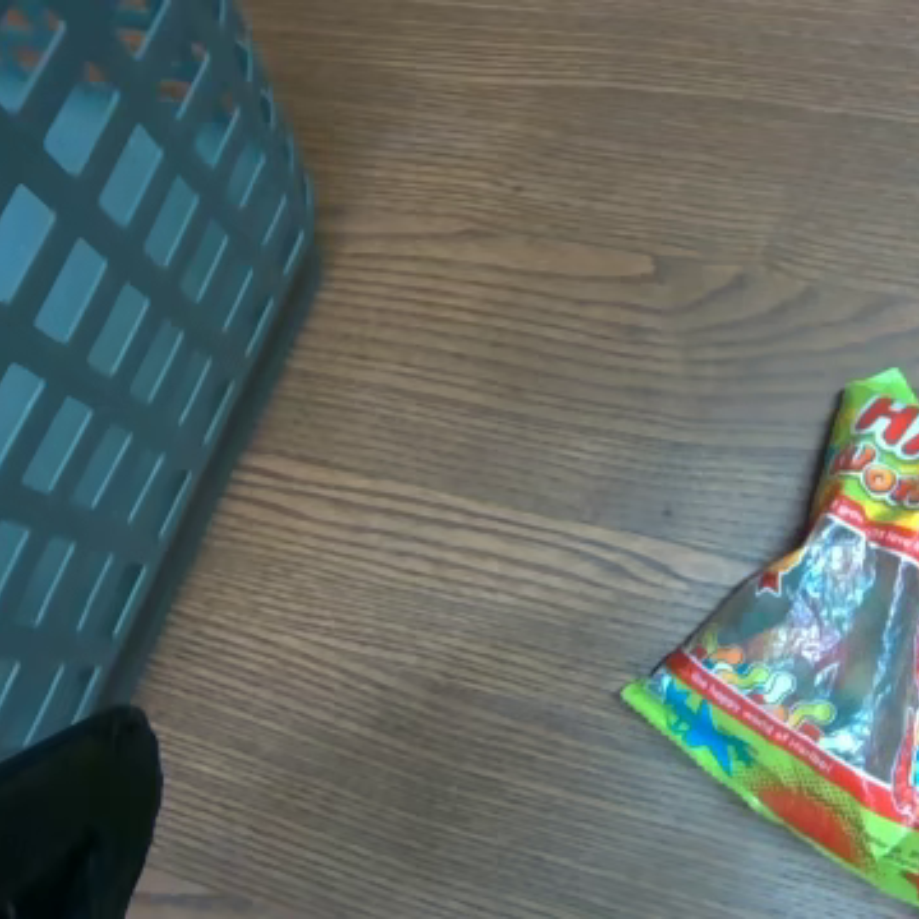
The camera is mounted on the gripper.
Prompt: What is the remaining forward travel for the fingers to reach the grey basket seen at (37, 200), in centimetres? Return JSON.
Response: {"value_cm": 13.3}

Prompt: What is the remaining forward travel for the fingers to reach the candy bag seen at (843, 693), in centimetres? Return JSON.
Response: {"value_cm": 13.6}

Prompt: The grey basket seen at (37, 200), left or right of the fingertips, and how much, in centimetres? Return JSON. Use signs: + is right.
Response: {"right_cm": -13.1}

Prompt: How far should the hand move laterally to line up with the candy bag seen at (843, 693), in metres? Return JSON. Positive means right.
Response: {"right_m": 0.084}

